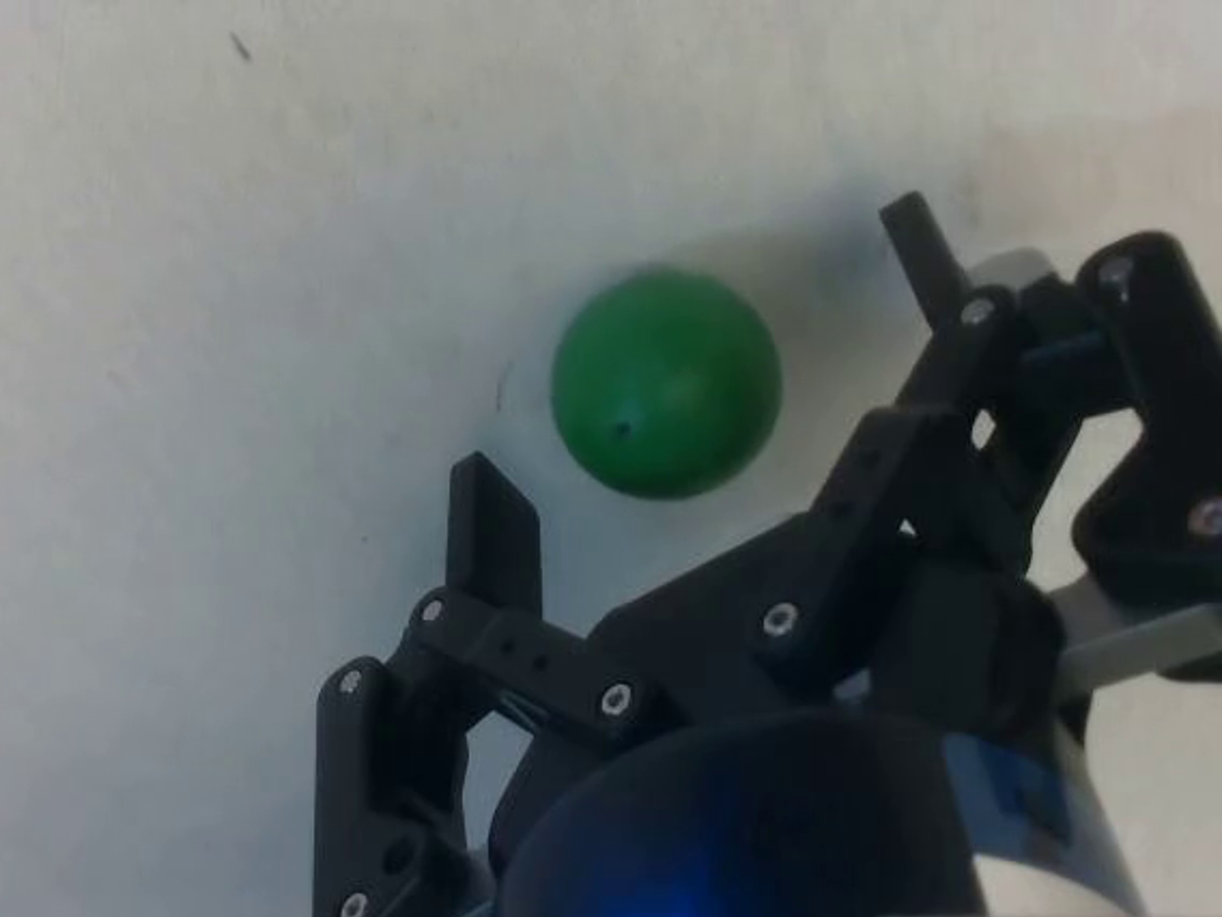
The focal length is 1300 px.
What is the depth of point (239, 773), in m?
0.38
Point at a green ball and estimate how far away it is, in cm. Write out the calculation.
Pixel: (665, 367)
Opposite edges: (553, 383), (779, 383)
Apparent size = 779 - 553 = 226 px
Physical size ≈ 4.2 cm
Distance from the camera = focal length · physical size / apparent size = 1300 · 4.2 / 226 = 24.2 cm
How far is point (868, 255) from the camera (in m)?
0.25
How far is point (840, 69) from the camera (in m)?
0.23
